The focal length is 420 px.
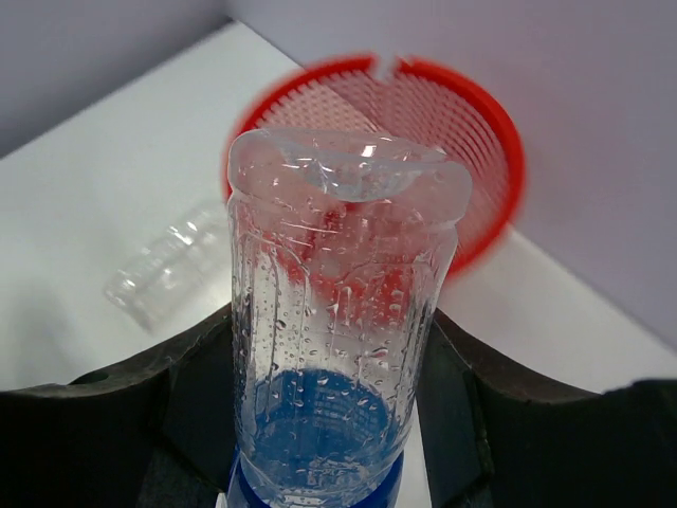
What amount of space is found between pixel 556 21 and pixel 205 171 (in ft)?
1.602

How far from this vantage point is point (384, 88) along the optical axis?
16.40 inches

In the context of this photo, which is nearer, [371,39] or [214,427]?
[214,427]

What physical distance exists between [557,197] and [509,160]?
0.519 ft

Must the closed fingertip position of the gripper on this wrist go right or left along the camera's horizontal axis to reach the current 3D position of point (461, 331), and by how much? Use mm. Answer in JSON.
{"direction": "right", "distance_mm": 35}

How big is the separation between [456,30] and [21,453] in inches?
18.36

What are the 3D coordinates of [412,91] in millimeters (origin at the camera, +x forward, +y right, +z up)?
(410, 63, 158)

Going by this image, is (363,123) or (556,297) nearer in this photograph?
(363,123)

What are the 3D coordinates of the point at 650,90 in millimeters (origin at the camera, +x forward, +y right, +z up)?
(315, 232, 123)

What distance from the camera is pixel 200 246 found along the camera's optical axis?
568 millimetres

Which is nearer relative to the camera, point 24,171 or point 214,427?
point 214,427

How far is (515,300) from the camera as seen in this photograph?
504 millimetres

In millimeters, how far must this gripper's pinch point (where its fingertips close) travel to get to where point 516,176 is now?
240

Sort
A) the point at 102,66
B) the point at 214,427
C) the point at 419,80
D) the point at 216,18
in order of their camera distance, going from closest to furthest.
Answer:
the point at 214,427 → the point at 419,80 → the point at 102,66 → the point at 216,18

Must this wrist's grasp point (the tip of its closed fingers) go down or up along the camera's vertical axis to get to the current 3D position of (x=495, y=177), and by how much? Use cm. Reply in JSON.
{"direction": "up", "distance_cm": 8.2}

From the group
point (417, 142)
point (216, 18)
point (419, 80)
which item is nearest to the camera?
point (419, 80)

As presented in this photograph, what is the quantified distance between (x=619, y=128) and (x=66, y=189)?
72.1cm

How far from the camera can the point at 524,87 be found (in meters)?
0.399

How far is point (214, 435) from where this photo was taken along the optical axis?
0.102 m

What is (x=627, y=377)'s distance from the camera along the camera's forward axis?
1.496 ft

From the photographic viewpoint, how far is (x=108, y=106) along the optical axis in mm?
706

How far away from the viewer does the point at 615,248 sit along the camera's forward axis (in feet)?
1.452

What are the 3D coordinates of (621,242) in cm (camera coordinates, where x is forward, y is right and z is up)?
(43.2, 28.7, 0.8)

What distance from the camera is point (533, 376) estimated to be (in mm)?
79

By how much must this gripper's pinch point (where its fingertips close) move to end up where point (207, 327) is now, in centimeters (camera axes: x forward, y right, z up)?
(-4.1, -3.1, -0.1)

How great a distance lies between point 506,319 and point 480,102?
10.31 inches

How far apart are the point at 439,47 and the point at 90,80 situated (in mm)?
623
